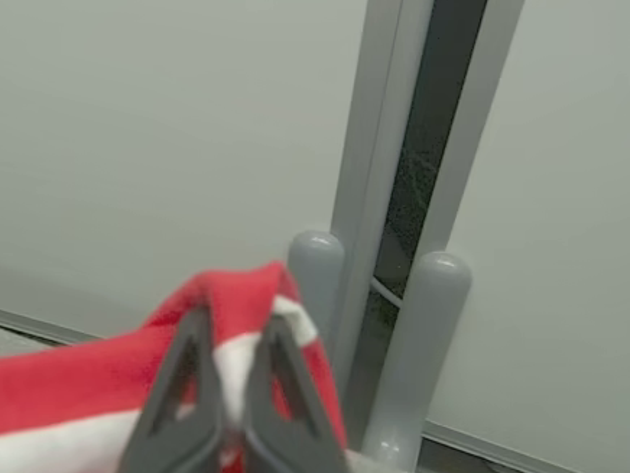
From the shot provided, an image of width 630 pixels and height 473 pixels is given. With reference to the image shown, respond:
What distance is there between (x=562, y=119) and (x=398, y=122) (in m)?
0.101

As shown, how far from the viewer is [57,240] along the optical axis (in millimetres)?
600

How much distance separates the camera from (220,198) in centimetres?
54.1

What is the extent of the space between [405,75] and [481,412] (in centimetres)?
28.7

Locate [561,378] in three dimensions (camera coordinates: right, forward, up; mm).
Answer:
(189, 551, -110)

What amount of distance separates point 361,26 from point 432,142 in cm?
9.1

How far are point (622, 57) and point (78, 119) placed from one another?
36.8 centimetres

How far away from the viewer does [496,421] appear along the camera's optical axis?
0.590 m

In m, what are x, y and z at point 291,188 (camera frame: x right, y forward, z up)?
(-0.020, 0.523, 0.035)

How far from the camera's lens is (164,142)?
529mm

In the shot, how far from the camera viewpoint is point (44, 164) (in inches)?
22.24

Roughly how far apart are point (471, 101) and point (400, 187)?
2.95 inches

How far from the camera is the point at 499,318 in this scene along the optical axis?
0.543 m

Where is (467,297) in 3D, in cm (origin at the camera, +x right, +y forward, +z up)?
(11.3, 54.3, -4.6)

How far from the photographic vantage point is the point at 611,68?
0.442m

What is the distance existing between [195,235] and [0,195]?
181 mm

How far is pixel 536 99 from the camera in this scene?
46.3 cm

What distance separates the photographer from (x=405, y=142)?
0.501 metres
